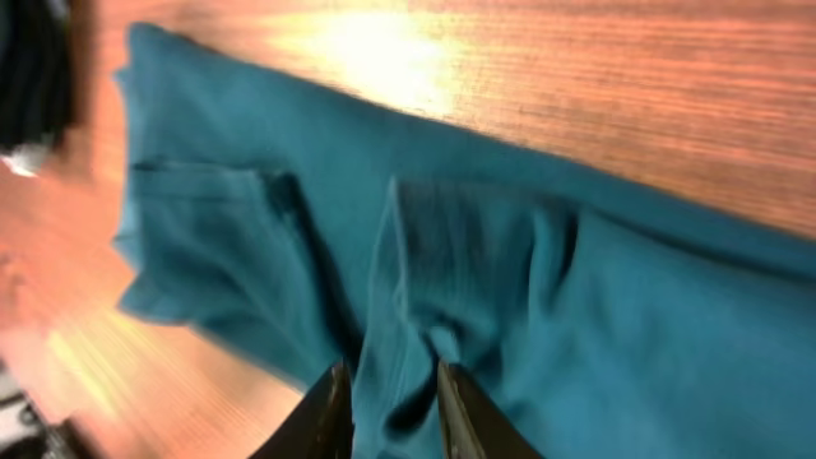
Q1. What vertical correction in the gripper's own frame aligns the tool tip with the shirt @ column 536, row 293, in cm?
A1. down: 2.5 cm

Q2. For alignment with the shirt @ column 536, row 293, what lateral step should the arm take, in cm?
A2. right: 5.4 cm

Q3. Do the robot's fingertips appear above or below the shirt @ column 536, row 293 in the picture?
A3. below

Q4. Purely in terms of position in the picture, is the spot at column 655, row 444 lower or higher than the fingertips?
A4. lower

